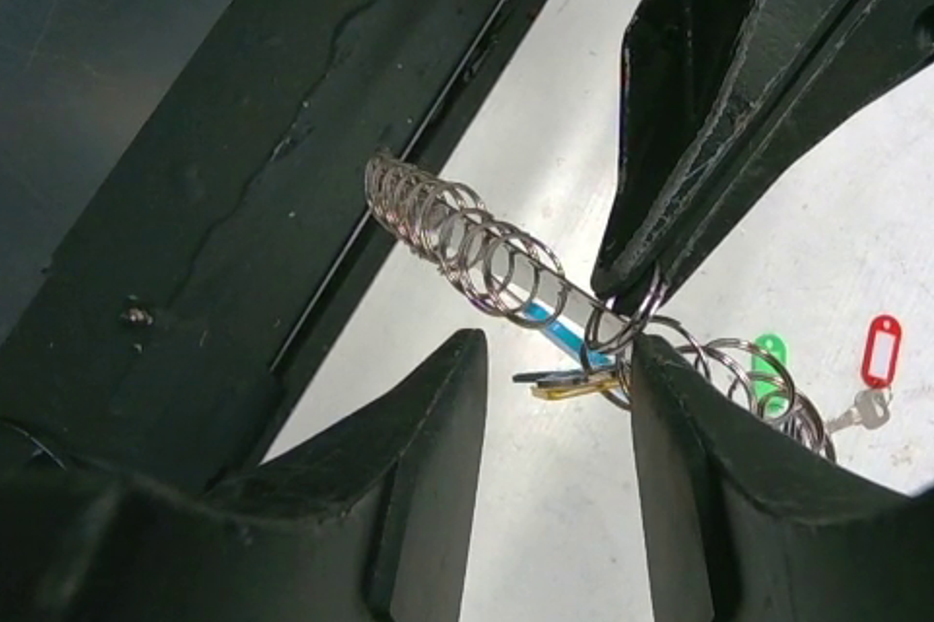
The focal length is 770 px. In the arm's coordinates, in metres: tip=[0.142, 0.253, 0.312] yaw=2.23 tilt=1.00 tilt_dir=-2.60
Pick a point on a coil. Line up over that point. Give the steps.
Coil: pixel (505, 271)
Spot straight below the gripper: (467, 351)
Gap right in the picture ≈ -0.009 m (measured in the arm's xy plane; from this camera angle, the point appears right of the landing spot)
Gap up in the picture ≈ 0.017 m
Picture right, in the arm's axes = (cos(yaw), sin(yaw)) = (cos(2.23), sin(2.23)) = (-0.612, 0.790)
Picture up, in the arm's axes = (-sin(yaw), cos(yaw)) = (-0.790, -0.612)
Move = gap right × picture right + gap up × picture up = -0.009 × (-0.612, 0.790) + 0.017 × (-0.790, -0.612) = (-0.008, -0.018) m
Goal = tip + move = (0.142, 0.253) + (-0.008, -0.018) = (0.134, 0.235) m
Distance to move = √((-0.008)² + (-0.018)²) = 0.01970 m
Already lined up (within 0.02 m)? 0.01970 < 0.02, so yes
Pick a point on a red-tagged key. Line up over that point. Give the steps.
Red-tagged key: pixel (880, 356)
Spot straight below the gripper: (467, 351)
Gap right in the picture ≈ 0.269 m
Gap up in the picture ≈ -0.002 m
Picture right, in the arm's axes = (cos(yaw), sin(yaw)) = (cos(2.23), sin(2.23)) = (-0.612, 0.790)
Picture up, in the arm's axes = (-sin(yaw), cos(yaw)) = (-0.790, -0.612)
Move = gap right × picture right + gap up × picture up = 0.269 × (-0.612, 0.790) + (-0.002) × (-0.790, -0.612) = (-0.163, 0.214) m
Goal = tip + move = (0.142, 0.253) + (-0.163, 0.214) = (-0.021, 0.467) m
Distance to move = √((-0.163)² + 0.214²) = 0.269 m
Already lined up (within 0.02 m)? 0.269 ≥ 0.02, so no
